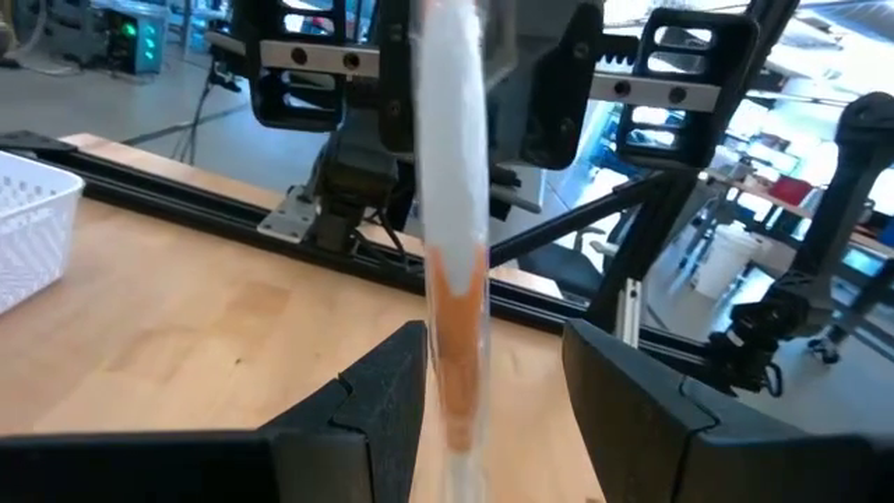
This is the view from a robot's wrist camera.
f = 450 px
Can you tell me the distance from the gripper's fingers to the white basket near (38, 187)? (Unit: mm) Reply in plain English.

My estimate: 430 millimetres.

